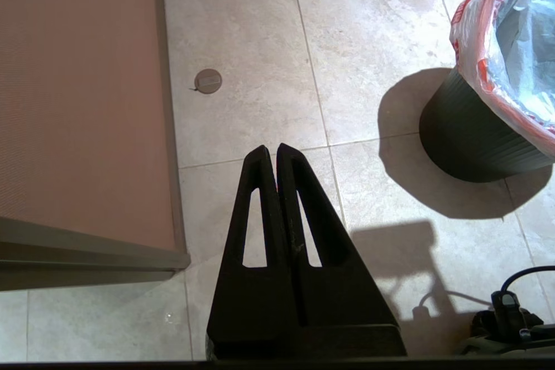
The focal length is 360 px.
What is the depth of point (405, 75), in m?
0.757
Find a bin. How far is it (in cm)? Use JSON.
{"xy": [469, 135], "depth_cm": 55.1}
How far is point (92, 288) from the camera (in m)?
0.664
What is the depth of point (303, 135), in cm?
73.2
